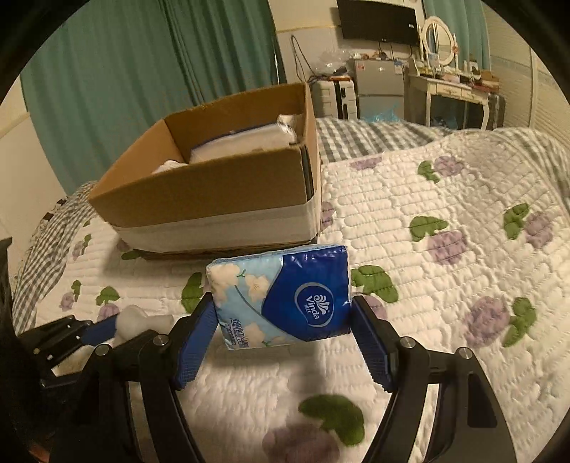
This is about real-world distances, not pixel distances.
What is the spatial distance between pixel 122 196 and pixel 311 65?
1.998 m

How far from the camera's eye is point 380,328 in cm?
7.5

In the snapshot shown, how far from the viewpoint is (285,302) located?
0.314 ft

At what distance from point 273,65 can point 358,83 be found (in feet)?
2.741

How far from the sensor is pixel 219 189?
13.3 cm

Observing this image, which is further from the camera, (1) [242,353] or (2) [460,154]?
(2) [460,154]

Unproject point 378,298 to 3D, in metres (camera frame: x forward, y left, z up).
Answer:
(0.159, -0.076, -0.048)

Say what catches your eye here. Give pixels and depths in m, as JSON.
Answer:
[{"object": "tissue pack", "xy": [281, 296], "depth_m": 0.095}, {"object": "bed", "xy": [445, 221], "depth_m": 0.183}]

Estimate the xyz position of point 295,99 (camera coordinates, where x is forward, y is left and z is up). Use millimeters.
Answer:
(234, -14, 172)

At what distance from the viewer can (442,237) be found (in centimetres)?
17.5

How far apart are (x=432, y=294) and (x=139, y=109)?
169.8cm

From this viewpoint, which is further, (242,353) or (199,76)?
(199,76)

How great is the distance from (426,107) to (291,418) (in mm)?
1987

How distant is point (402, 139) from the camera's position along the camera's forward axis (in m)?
0.296

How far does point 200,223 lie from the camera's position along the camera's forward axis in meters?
0.160

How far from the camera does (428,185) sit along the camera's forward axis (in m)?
0.214

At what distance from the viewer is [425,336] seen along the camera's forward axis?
12.7 cm

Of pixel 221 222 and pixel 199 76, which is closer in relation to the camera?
pixel 221 222
